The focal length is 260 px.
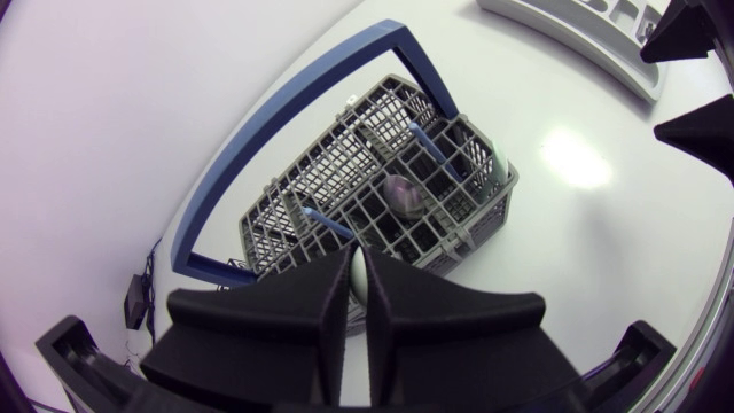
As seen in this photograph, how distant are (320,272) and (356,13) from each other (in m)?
0.631

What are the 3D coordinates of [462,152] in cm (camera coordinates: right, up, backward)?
(7.0, 2.3, -16.1)

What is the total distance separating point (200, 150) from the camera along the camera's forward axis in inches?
23.21

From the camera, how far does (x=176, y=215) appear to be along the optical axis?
64.1cm

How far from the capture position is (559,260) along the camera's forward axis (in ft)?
0.624

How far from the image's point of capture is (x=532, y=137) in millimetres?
244

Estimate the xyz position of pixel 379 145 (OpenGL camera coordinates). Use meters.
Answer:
(0.018, 0.033, -0.201)

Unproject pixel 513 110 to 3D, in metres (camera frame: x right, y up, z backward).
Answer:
(0.191, 0.093, -0.266)

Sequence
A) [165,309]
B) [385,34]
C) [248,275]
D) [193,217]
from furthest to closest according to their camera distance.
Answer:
[165,309] → [248,275] → [193,217] → [385,34]

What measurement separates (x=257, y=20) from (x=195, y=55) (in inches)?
6.21

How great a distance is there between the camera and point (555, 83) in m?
0.243

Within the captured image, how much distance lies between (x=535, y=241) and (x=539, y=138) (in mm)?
117

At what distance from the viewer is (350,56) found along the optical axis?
4.24 inches

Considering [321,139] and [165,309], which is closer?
[321,139]

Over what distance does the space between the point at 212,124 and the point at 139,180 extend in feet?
0.882

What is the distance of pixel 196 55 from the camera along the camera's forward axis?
437 mm

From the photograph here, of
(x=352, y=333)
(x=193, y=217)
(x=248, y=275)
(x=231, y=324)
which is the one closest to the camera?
(x=231, y=324)

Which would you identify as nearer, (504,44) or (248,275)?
(248,275)

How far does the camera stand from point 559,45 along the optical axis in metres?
0.250

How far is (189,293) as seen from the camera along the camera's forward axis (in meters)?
0.041

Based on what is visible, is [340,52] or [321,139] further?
[321,139]

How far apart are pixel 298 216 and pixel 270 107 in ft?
0.413

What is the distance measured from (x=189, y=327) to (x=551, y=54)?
435mm
